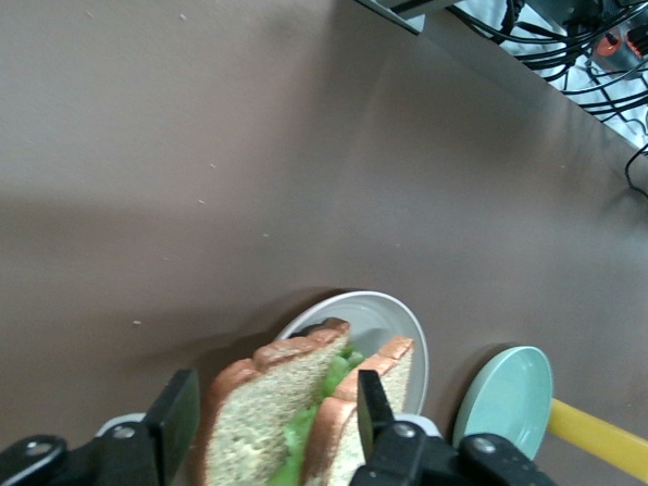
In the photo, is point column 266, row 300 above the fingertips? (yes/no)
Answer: Yes.
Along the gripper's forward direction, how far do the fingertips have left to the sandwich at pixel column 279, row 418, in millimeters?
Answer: About 114 millimeters, forward only.
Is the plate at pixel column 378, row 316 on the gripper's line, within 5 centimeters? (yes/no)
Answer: No
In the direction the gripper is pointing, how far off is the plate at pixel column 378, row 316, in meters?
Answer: Looks like 0.206 meters.
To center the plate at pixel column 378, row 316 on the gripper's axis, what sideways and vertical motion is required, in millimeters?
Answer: The alignment correction needed for the plate at pixel column 378, row 316 in the gripper's own frame is 76 millimeters to the right and 33 millimeters down.
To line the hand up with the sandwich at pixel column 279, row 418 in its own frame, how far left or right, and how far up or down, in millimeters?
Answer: You'd move 6 millimeters to the left and 76 millimeters down.
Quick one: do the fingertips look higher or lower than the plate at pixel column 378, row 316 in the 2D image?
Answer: The fingertips are lower in the 2D image.
